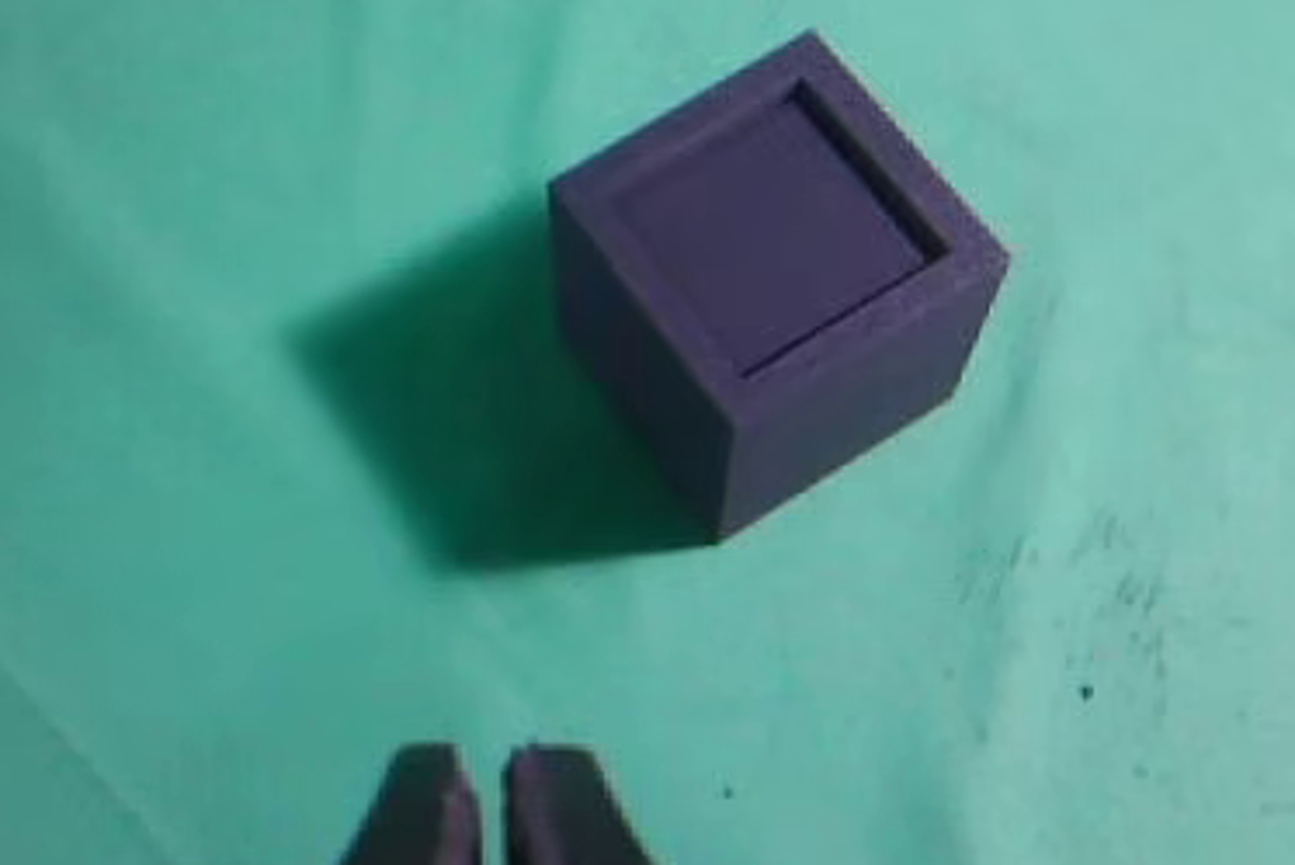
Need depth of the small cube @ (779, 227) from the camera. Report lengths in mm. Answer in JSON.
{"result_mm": 425}
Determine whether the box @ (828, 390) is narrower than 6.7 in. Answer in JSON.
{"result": true}
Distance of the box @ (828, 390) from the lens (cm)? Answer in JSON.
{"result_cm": 41.7}
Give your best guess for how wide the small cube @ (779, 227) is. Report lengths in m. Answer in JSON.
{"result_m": 0.106}
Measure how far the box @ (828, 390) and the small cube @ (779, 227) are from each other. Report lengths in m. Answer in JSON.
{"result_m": 0.043}
